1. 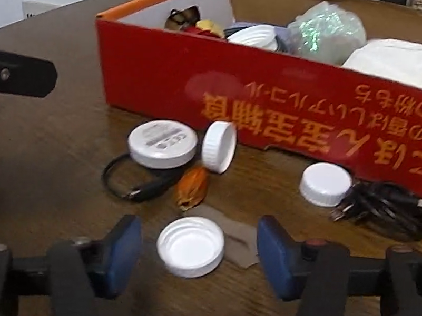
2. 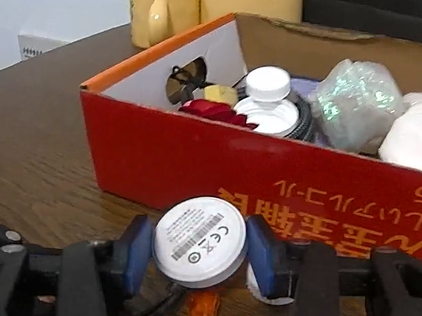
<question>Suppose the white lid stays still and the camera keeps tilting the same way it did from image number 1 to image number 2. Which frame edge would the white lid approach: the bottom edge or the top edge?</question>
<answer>the top edge</answer>
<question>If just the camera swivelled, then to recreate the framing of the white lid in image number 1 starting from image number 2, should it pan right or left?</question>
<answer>right</answer>
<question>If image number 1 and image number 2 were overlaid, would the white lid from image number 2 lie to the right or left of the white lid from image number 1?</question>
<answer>right</answer>
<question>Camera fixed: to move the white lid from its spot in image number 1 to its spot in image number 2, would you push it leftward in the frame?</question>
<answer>no</answer>
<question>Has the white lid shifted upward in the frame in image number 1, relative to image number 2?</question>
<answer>no</answer>
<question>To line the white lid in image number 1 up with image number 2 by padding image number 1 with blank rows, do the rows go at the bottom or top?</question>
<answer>bottom</answer>
